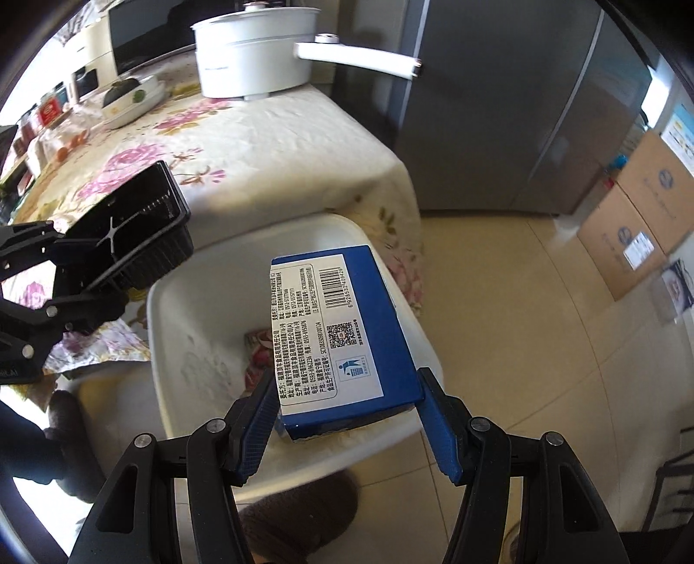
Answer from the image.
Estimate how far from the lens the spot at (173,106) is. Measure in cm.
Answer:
34.2
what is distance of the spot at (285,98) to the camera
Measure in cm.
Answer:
34.0
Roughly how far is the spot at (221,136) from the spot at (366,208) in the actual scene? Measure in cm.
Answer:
21.4
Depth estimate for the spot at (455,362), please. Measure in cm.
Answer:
47.9
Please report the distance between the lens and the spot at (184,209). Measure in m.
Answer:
0.121
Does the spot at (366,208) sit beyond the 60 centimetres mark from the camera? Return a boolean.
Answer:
False
